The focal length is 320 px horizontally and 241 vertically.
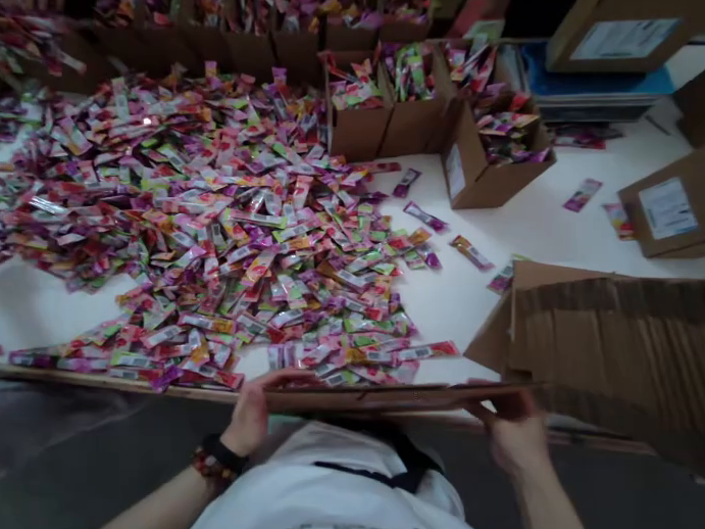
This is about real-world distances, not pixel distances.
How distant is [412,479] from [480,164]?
0.598 m

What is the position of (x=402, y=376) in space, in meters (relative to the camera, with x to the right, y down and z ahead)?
(0.086, 0.268, 0.601)

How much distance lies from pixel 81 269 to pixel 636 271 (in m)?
1.142

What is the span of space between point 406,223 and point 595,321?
14.87 inches

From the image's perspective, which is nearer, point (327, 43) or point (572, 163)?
point (327, 43)

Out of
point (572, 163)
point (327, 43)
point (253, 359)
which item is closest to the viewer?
point (253, 359)

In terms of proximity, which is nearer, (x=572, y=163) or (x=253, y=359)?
(x=253, y=359)

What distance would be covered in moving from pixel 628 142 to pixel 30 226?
1.329 meters

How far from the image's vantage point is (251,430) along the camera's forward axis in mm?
319

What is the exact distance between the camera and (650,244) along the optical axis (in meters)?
0.726

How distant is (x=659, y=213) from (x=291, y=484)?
84.6cm

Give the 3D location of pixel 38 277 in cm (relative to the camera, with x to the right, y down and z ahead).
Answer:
(-71.6, 4.1, 62.5)

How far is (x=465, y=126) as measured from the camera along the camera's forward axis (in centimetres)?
61.4

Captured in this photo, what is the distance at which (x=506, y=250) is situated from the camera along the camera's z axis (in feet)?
2.346

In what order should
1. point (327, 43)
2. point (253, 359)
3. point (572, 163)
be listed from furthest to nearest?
point (572, 163)
point (327, 43)
point (253, 359)

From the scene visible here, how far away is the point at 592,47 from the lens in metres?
0.668

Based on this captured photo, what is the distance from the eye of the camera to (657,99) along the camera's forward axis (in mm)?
757

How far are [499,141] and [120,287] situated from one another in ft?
2.796

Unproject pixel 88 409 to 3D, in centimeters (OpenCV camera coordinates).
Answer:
(-64.2, 46.7, 69.0)

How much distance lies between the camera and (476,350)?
0.625 metres

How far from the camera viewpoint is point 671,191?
0.676 metres

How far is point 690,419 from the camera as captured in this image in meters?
0.360
